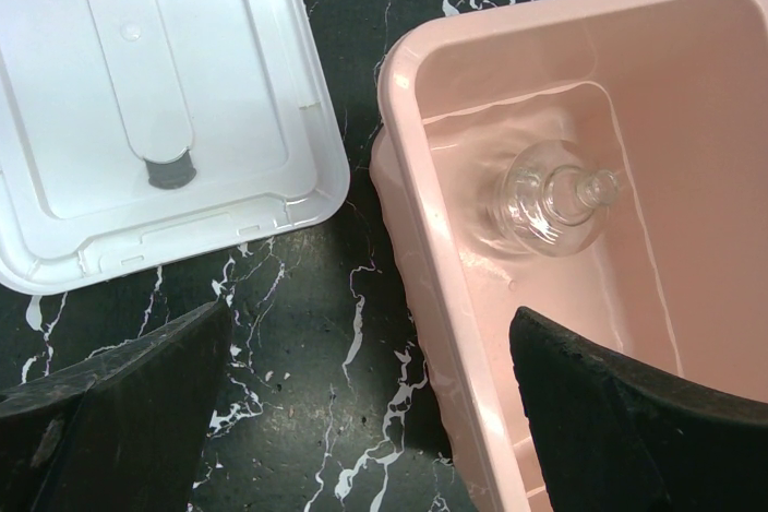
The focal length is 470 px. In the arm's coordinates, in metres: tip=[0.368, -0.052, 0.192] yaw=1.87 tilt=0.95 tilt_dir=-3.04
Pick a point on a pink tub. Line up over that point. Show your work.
Pink tub: at (642, 72)
Where the gripper would land: (306, 294)
Error right in the picture ≈ 0.196 m
Error up in the picture ≈ 0.138 m
Picture right, in the arm's axes = (cos(yaw), sin(yaw)) = (cos(1.87), sin(1.87)) = (-0.295, 0.956)
Picture up, in the arm's axes = (-sin(yaw), cos(yaw)) = (-0.956, -0.295)
Move = error right × picture right + error up × picture up = 0.196 × (-0.295, 0.956) + 0.138 × (-0.956, -0.295) = (-0.190, 0.147) m
New position = tip + move = (0.368, -0.052) + (-0.190, 0.147) = (0.178, 0.095) m
Length of the move = √((-0.190)² + 0.147²) = 0.240 m
Lined up already (within 0.02 m)? 0.240 ≥ 0.02, so no
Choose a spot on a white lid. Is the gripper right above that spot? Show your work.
White lid: at (98, 83)
Where the gripper would land: (306, 294)
Error right in the picture ≈ -0.129 m
Error up in the picture ≈ 0.131 m
Picture right, in the arm's axes = (cos(yaw), sin(yaw)) = (cos(1.87), sin(1.87)) = (-0.295, 0.956)
Picture up, in the arm's axes = (-sin(yaw), cos(yaw)) = (-0.956, -0.295)
Move = error right × picture right + error up × picture up = -0.129 × (-0.295, 0.956) + 0.131 × (-0.956, -0.295) = (-0.087, -0.162) m
New position = tip + move = (0.368, -0.052) + (-0.087, -0.162) = (0.281, -0.214) m
Length of the move = √((-0.087)² + (-0.162)²) = 0.184 m
Lined up (within 0.02 m)? 0.184 ≥ 0.02, so no
